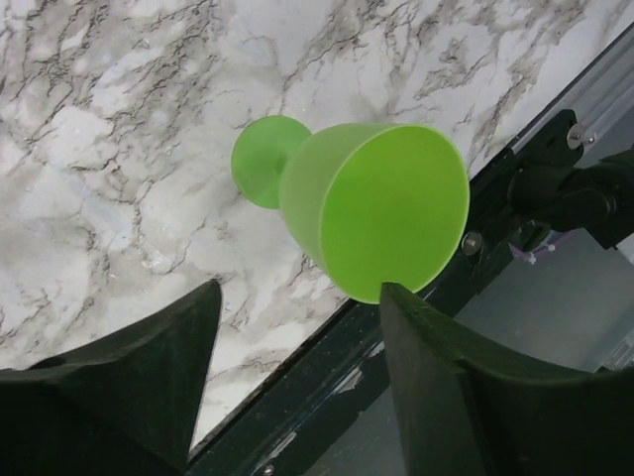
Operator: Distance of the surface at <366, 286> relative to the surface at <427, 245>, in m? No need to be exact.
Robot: 0.04 m
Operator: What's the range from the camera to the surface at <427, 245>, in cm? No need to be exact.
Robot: 20 cm
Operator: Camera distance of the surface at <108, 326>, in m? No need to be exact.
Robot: 0.30 m
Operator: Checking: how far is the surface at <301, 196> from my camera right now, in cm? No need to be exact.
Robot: 18 cm
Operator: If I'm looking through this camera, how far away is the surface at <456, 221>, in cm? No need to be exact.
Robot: 20 cm
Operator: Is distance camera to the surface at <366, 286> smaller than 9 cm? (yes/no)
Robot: No
